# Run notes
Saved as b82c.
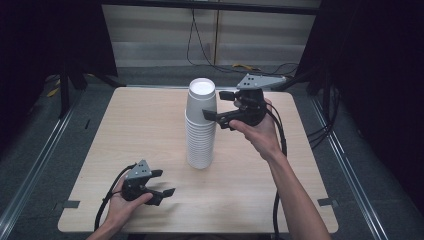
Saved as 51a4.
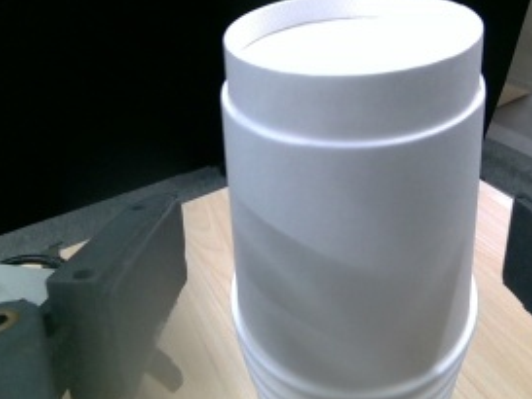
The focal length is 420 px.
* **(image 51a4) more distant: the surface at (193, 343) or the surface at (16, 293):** surface at (193, 343)
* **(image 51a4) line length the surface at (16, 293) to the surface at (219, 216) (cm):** 31
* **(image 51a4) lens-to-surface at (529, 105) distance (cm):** 201
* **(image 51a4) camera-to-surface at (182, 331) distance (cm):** 43
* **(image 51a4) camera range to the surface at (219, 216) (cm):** 56
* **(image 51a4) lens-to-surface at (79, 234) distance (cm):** 151
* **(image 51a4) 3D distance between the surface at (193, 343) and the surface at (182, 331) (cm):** 2
